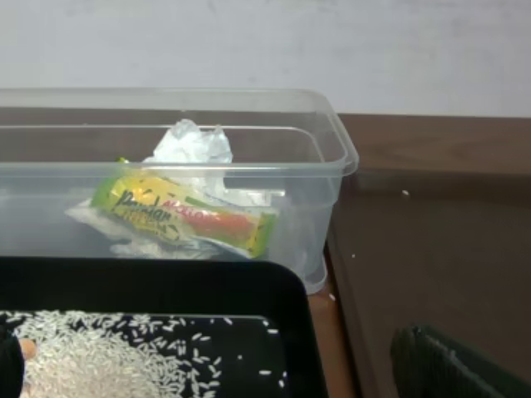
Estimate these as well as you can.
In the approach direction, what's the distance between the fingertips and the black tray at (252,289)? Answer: ~17.5 centimeters
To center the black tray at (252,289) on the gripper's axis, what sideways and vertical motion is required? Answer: right by 3.2 centimeters / down by 12.6 centimeters
